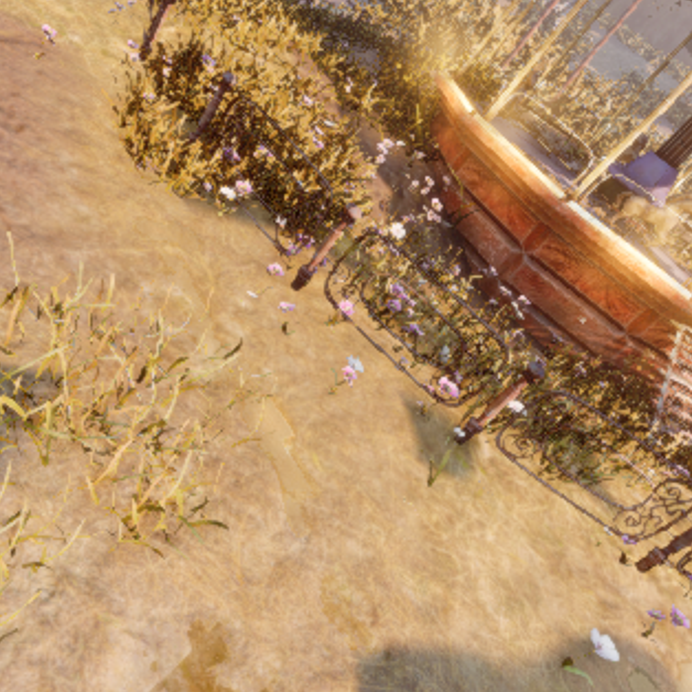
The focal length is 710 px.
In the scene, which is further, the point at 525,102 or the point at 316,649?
the point at 525,102

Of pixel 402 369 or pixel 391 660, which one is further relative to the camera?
pixel 402 369

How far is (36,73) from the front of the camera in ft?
21.1

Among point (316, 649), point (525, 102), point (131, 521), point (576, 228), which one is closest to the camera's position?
point (131, 521)

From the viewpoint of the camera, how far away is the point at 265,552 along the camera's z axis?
4.11m

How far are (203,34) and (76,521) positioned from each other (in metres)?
8.15

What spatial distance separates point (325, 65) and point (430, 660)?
9.25 meters

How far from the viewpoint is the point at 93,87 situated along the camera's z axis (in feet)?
22.9

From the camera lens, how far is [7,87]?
19.4 feet

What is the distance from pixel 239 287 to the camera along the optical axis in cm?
599

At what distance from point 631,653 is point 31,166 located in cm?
602

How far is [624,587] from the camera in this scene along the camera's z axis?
251 inches

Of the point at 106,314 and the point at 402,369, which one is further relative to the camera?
the point at 402,369

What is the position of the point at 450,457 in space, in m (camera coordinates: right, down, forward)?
(0.82, 0.93, 6.14)

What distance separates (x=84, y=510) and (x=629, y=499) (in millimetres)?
6203

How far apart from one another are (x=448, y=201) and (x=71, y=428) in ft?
29.0

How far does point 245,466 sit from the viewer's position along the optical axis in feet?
14.7

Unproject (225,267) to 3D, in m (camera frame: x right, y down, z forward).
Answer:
(-1.09, -0.69, 6.09)

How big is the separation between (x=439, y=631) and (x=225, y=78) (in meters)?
5.17

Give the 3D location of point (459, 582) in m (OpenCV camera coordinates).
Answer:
(0.73, 1.63, 5.07)

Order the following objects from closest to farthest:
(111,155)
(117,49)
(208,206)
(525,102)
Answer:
1. (111,155)
2. (208,206)
3. (117,49)
4. (525,102)

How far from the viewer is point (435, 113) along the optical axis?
43.1 feet

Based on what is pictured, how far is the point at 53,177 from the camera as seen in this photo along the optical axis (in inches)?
214
